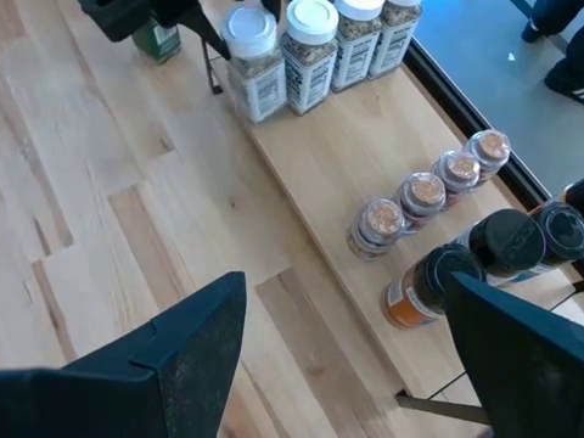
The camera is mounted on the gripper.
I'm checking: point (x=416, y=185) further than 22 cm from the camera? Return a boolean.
true

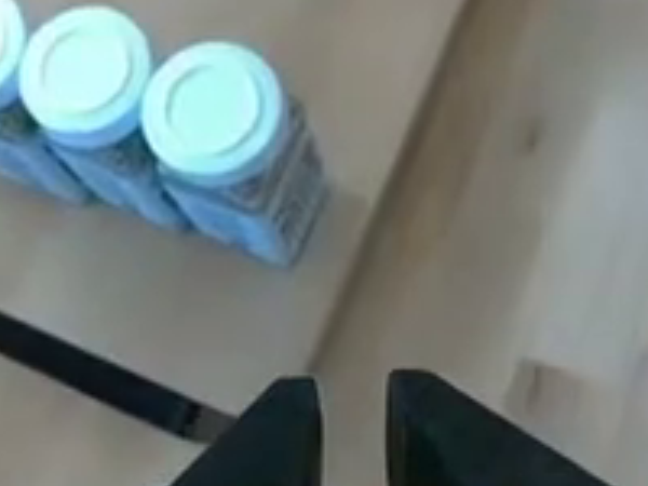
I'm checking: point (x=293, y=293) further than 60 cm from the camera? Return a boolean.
false

